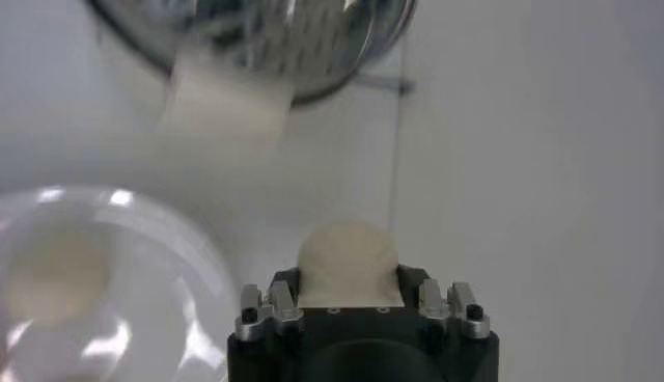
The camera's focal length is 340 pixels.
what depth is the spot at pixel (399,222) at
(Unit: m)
around 0.542m
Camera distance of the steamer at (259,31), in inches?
around 12.4in
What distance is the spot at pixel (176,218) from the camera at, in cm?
around 37.9cm
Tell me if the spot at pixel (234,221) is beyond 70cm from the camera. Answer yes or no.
no
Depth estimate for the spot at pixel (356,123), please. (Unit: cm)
around 52.5cm
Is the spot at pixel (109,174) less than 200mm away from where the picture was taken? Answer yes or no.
no
